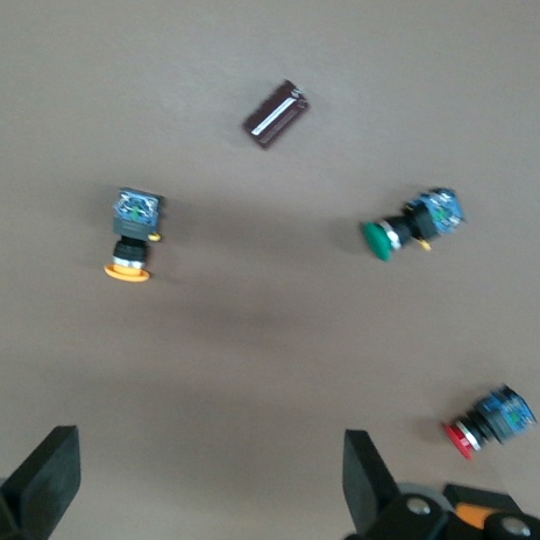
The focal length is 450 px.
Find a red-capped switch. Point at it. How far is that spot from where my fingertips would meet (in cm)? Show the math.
Where the fingertips would meet: pixel (215, 439), depth ≈ 16.4 cm
Red-capped switch: pixel (487, 424), depth ≈ 44.3 cm
Forward = object depth − fingertip depth = 44.3 − 16.4 = 27.9 cm
Right of the fingertips ≈ 25.1 cm
Down from the fingertips ≈ 8.8 cm
Distance = √(forward² + right² + down²) = √(27.9² + 25.1² + 8.8²) = 38.5 cm
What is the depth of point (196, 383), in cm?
45.6
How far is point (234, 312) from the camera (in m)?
0.436
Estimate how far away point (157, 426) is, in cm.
47.0
